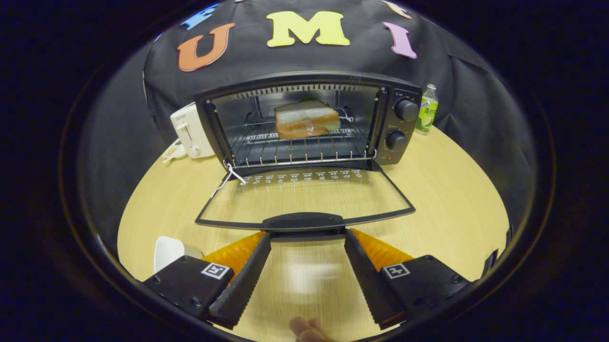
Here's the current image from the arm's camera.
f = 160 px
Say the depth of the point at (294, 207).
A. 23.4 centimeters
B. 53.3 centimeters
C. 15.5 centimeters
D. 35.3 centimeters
A
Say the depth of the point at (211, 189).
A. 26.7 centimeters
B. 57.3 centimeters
A
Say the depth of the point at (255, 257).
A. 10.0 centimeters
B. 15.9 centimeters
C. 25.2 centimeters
A
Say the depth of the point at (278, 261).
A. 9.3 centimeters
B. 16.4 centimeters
B
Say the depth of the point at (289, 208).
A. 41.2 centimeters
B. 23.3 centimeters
B
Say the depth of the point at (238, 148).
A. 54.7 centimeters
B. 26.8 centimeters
B
